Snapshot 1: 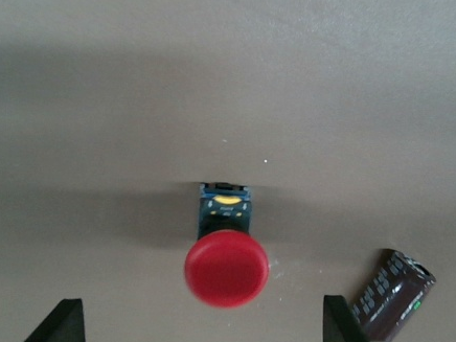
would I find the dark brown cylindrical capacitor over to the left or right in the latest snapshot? right
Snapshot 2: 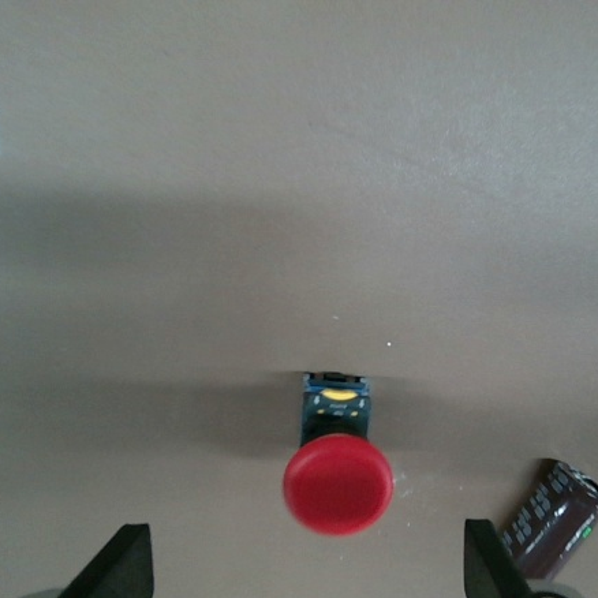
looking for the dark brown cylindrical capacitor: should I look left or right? right
